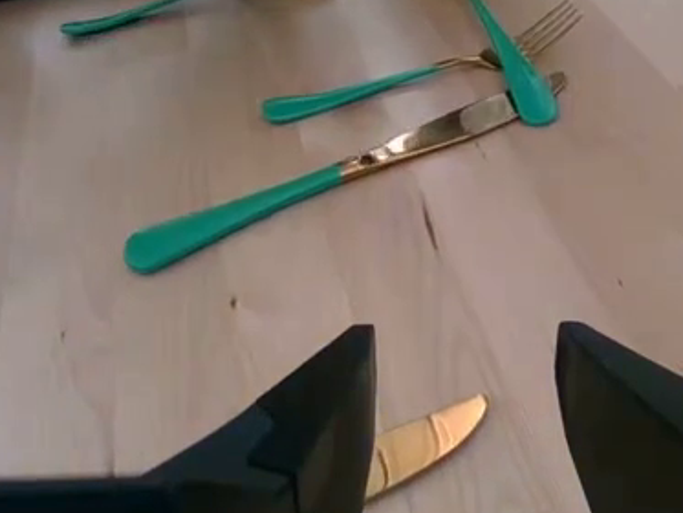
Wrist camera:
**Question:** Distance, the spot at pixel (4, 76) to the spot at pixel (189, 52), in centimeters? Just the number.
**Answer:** 11.2

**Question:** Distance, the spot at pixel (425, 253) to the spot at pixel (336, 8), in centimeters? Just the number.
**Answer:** 19.5

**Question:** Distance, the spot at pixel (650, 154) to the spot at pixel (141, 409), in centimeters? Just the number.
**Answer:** 23.9

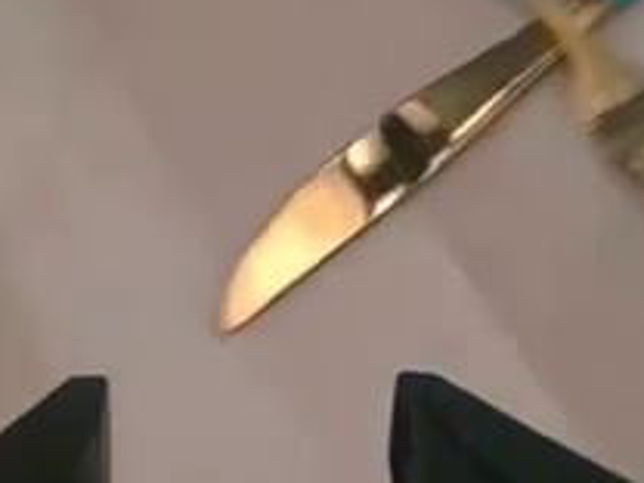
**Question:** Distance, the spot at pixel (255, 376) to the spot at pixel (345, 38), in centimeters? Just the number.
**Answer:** 9.5

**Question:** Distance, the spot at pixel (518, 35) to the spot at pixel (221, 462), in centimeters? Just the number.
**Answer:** 13.4

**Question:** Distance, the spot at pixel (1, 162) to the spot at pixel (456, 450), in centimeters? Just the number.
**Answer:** 19.2

